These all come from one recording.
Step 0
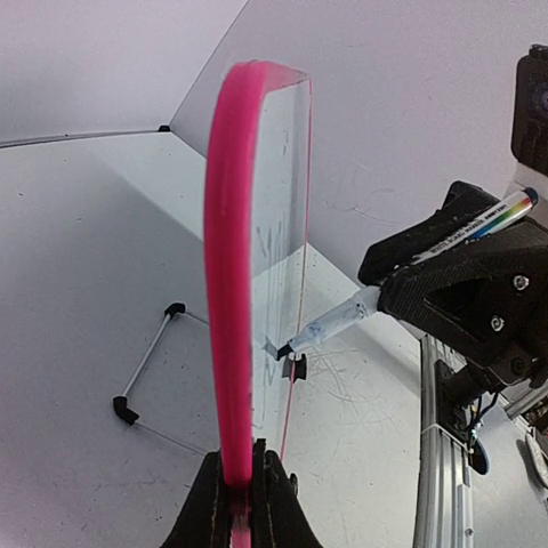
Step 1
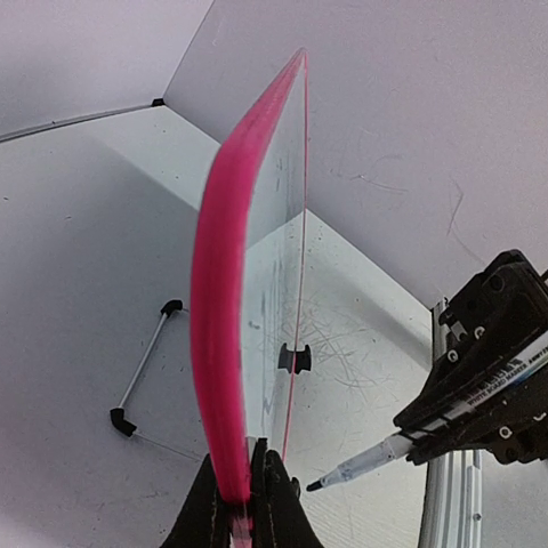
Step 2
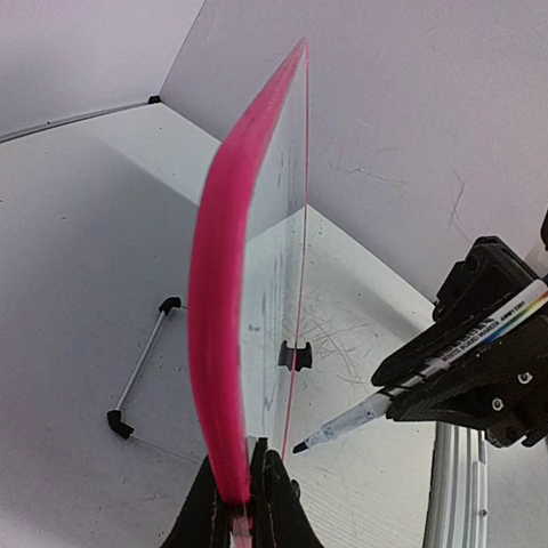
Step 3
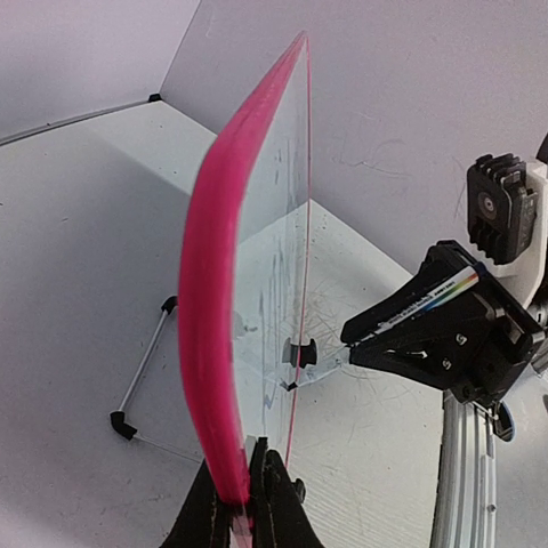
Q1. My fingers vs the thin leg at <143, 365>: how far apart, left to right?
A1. left by 91 millimetres

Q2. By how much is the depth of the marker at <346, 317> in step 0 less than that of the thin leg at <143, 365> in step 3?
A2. 196 millimetres

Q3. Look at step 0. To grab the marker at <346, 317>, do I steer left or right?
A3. right

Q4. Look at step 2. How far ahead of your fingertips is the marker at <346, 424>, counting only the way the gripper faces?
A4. 38 millimetres

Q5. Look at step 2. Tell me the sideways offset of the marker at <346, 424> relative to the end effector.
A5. right by 39 millimetres

